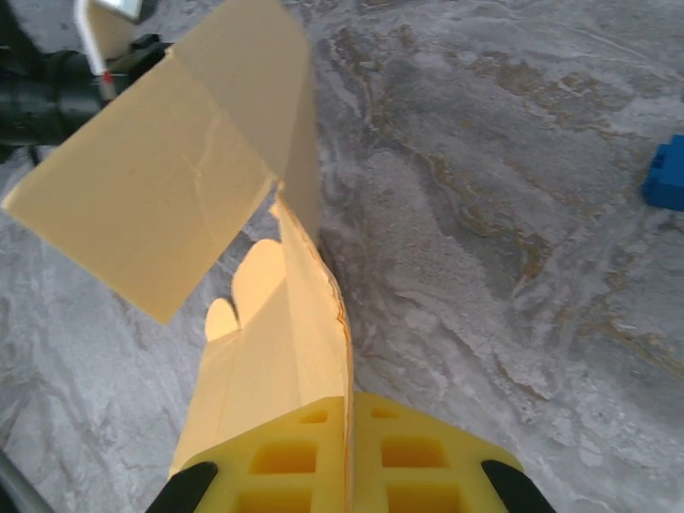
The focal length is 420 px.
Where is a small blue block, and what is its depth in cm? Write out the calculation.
Pixel: (664, 186)
Endpoints: (662, 144), (662, 207)
Span in the image = 207 − 144 = 63 px
Actual span ≈ 3.8 cm
Distance from the camera = focal length × actual span / span in the image = 420 × 3.8 / 63 = 25.3 cm
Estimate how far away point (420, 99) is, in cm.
35.8
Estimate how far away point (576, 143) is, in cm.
29.2
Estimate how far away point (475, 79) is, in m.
0.34
